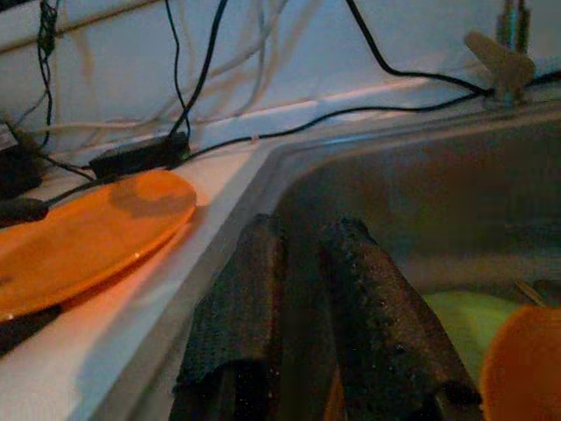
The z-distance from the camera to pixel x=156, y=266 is 0.24 m.
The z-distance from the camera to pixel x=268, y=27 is 0.41 m.
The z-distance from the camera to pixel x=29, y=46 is 0.49 m.
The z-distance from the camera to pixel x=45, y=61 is 0.49 m.
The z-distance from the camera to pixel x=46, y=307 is 0.21 m.
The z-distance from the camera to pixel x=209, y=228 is 0.28 m.
